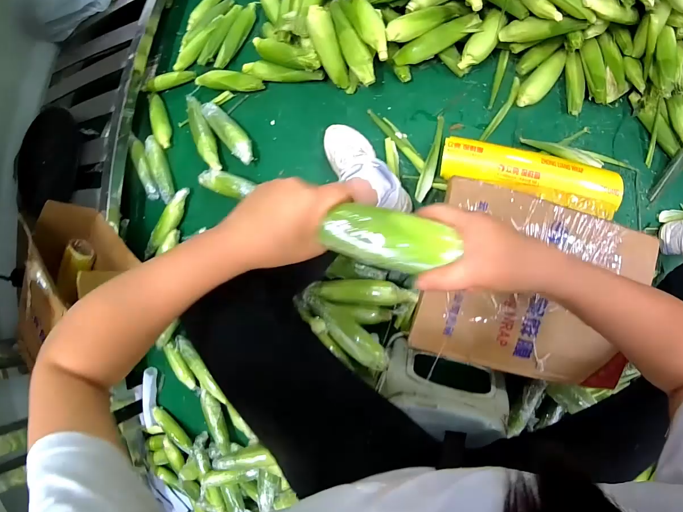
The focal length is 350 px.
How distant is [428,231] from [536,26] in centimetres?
59.3

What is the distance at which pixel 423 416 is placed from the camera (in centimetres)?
48.5

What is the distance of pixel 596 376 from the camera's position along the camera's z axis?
19.01 inches

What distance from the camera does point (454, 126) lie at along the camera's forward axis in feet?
2.463

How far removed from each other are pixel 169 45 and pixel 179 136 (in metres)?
0.418

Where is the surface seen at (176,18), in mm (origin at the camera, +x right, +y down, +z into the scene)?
(-643, -874, 987)

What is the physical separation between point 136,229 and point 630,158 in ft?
4.863

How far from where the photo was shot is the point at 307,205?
12.71 inches

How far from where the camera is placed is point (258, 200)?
1.029ft

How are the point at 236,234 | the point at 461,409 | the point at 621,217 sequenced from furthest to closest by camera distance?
the point at 621,217 → the point at 461,409 → the point at 236,234

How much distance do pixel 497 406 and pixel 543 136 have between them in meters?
0.611

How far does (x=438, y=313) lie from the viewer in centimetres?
57.2

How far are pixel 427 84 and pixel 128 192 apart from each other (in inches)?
38.38

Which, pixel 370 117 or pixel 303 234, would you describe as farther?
pixel 370 117

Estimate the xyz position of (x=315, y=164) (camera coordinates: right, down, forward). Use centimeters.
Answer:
(-6.4, -22.4, 83.8)

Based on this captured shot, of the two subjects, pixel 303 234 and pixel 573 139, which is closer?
pixel 303 234

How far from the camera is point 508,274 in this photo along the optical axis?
0.272 meters

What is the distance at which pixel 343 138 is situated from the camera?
746 millimetres

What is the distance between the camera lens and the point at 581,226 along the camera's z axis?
501 mm

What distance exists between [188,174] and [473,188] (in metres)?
0.801

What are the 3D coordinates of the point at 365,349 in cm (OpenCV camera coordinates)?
(4.5, 18.7, 67.7)

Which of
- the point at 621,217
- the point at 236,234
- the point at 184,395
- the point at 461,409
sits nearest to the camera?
the point at 236,234
